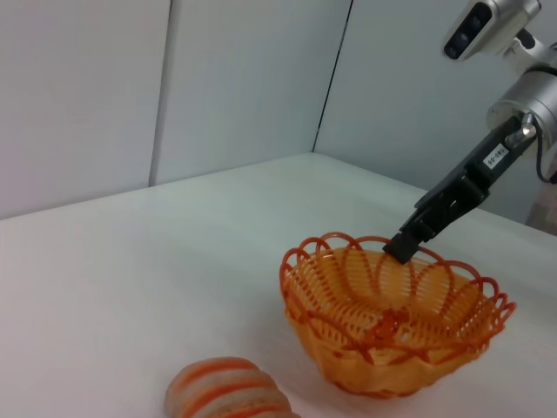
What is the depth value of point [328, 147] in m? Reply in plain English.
Roughly 0.913 m from the viewpoint.
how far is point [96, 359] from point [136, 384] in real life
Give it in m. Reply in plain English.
Approximately 0.031 m.
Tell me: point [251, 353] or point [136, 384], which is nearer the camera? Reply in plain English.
Looks like point [136, 384].
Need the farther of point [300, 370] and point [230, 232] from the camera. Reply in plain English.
Point [230, 232], by depth.
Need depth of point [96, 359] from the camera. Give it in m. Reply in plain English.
Its depth is about 0.306 m.
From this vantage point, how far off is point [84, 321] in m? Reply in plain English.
Close to 0.336 m.
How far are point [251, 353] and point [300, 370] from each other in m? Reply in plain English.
It's about 0.033 m.
